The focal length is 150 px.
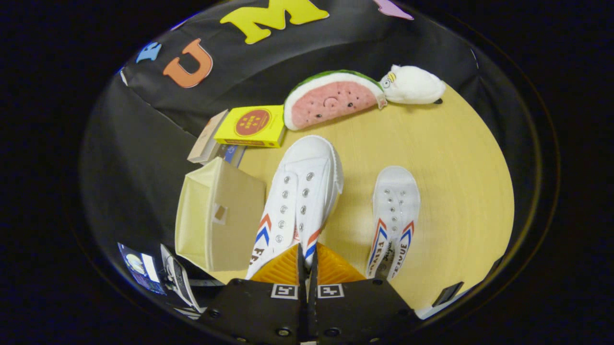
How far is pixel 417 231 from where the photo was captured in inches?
8.44

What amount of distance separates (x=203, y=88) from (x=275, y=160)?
2.106ft

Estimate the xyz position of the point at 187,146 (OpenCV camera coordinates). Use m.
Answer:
(-0.838, -0.232, 0.768)

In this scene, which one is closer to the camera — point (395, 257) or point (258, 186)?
point (395, 257)

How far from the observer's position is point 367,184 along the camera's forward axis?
11.92 inches

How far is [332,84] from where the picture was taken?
306 mm

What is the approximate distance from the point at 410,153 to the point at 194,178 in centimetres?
56.3

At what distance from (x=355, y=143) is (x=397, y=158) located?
0.112 m

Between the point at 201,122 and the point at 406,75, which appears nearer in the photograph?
the point at 406,75

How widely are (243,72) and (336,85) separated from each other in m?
0.477

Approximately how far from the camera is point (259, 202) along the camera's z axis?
14.36 inches

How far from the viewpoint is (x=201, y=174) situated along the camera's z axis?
0.332 m

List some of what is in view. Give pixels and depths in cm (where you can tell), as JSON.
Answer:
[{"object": "pale wooden table", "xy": [445, 158]}, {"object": "beige storage box", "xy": [218, 215], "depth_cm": 23.9}, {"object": "white canvas shoe", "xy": [300, 191]}]

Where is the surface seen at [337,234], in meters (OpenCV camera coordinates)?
(0.050, 0.127, 0.272)

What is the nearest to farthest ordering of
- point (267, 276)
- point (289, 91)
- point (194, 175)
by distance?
point (267, 276) < point (194, 175) < point (289, 91)

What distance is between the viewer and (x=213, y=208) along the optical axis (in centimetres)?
23.2

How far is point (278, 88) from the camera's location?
1.882 feet

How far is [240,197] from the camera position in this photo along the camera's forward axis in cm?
30.8
